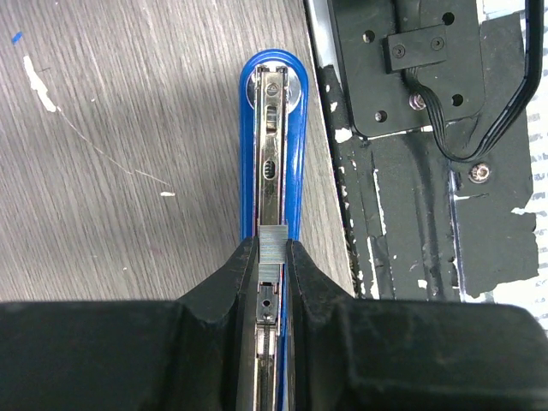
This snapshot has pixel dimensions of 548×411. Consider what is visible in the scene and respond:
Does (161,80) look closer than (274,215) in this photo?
No

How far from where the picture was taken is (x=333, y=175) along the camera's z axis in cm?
19.1

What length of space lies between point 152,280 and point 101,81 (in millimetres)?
118

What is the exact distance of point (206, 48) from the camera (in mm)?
179

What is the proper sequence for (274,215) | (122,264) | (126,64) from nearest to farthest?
(274,215), (126,64), (122,264)

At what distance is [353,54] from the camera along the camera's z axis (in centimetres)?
17.1

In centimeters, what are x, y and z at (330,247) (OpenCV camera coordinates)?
(3.3, 2.4, 20.0)

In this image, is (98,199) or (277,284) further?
(98,199)

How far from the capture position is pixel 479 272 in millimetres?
198

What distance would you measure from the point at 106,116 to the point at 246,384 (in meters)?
0.16

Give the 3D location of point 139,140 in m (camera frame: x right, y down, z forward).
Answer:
(-0.076, -0.037, 0.189)

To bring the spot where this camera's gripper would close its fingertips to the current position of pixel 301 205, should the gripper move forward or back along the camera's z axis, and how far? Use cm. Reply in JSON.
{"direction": "forward", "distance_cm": 4.4}

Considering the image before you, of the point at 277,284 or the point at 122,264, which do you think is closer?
the point at 277,284

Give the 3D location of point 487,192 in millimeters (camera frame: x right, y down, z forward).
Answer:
(120, -8, 188)

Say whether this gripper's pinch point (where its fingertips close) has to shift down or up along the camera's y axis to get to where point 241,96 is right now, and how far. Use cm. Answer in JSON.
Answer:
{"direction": "up", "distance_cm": 7.6}

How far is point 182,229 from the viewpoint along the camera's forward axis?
19.9 cm

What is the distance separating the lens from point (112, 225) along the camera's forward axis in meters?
0.20

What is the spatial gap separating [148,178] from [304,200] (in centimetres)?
9.1

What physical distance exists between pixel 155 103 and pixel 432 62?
14.7cm

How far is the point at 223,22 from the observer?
0.18 m

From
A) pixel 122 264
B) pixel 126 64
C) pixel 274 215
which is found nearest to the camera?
pixel 274 215

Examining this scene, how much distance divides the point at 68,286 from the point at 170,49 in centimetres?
15.4

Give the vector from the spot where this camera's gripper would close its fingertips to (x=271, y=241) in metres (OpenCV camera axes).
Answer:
(0.001, -0.001, 0.001)

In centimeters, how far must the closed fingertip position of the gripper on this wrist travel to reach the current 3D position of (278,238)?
0.5

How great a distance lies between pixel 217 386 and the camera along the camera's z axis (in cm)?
6.1

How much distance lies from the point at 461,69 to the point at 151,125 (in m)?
0.17

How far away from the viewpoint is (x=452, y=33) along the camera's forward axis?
0.17m
